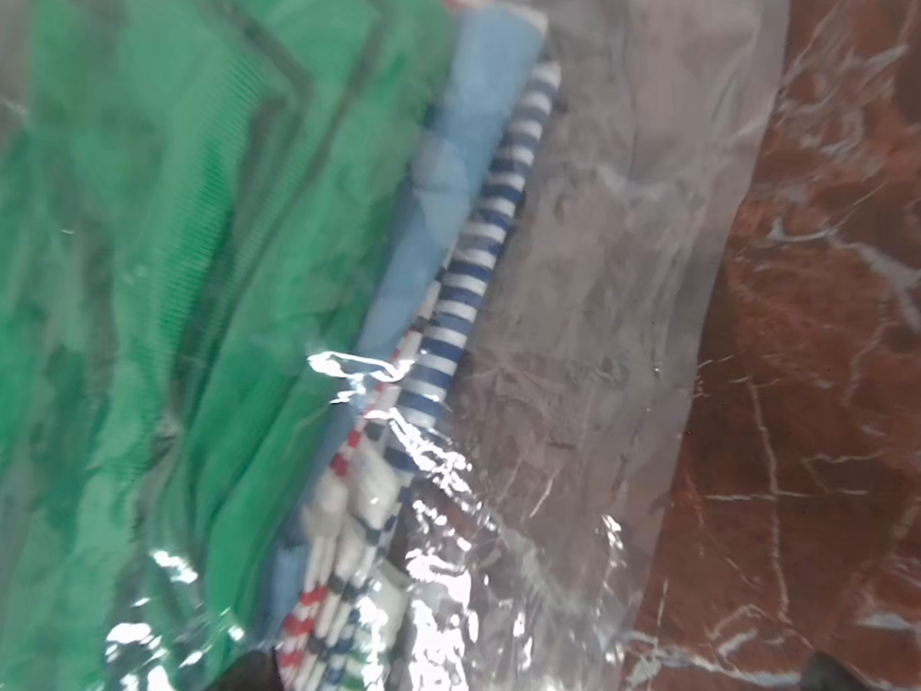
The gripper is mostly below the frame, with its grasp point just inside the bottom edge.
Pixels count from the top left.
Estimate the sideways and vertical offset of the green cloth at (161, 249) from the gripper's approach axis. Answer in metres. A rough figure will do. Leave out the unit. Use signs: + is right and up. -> (-0.11, 0.04)
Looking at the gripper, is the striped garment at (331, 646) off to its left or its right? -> left
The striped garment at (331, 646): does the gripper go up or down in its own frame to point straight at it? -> down
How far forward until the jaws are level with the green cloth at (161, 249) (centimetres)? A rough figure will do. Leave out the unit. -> 10
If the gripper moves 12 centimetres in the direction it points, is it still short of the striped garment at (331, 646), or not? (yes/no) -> No.
